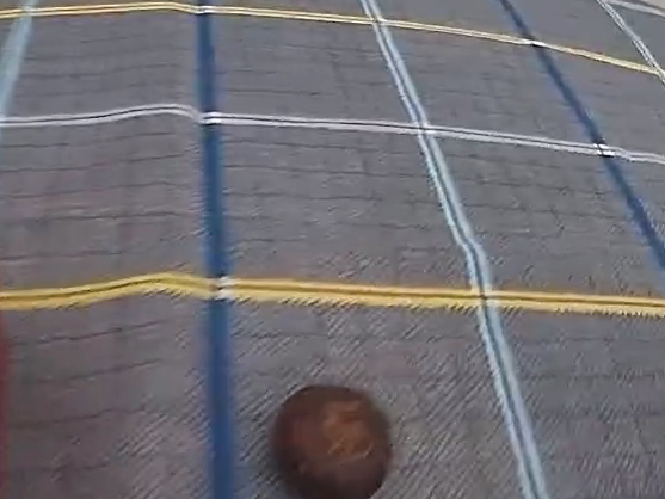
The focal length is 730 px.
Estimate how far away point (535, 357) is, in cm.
25.9
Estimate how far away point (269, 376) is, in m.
0.246
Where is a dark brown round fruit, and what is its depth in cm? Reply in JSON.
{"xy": [332, 432], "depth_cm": 20.9}
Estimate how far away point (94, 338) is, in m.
0.249
